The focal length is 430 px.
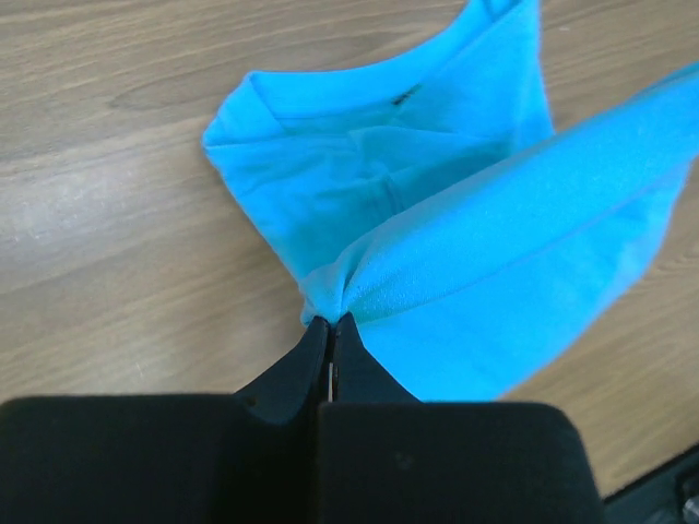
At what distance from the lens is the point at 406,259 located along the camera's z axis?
0.145 metres

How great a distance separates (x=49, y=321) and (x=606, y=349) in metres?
0.376

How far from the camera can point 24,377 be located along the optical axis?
216 millimetres

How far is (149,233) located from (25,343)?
0.082m

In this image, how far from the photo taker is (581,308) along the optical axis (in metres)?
0.306

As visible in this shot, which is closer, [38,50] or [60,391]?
[38,50]

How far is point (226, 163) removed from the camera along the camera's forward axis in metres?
0.218

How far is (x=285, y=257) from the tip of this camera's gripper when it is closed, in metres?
0.094

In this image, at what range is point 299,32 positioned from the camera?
223mm

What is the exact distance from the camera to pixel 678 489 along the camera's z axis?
396mm

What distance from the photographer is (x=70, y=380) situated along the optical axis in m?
0.223

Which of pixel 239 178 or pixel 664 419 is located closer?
pixel 239 178

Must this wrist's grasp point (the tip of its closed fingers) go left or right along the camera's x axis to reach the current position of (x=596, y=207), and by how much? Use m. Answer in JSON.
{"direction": "right", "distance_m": 0.092}

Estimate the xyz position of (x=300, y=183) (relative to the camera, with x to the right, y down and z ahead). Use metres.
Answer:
(-0.027, -0.044, 0.228)

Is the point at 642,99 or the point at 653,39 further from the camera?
the point at 653,39

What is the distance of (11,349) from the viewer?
0.694ft

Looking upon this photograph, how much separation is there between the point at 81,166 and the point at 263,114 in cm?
9.2

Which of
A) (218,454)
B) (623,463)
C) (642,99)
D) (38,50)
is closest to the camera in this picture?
(218,454)

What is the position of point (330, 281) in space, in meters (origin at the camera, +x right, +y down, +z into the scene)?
(-0.007, 0.005, 0.144)

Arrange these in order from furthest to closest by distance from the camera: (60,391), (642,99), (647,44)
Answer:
(647,44) > (60,391) > (642,99)

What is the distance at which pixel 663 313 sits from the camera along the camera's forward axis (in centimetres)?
34.7

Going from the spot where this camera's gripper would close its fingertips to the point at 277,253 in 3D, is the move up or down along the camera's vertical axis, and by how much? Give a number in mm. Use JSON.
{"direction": "up", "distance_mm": 26}

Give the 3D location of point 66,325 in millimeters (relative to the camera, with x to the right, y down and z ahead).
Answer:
(-147, 30, 217)

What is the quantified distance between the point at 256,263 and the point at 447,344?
12.9 centimetres

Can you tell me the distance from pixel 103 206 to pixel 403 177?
15.9cm

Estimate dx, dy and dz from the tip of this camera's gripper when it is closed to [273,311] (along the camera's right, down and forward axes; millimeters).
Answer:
(-39, 7, 99)

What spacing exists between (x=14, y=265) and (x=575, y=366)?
366 millimetres
